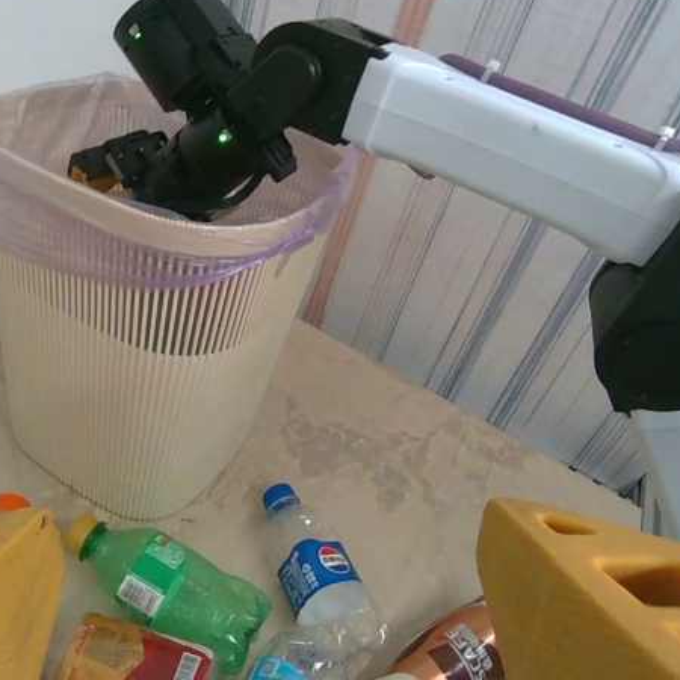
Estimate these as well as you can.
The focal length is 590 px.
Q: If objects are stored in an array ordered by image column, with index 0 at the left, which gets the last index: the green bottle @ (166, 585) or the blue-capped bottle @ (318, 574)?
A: The blue-capped bottle.
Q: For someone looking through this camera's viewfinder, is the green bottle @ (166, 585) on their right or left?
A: Left.
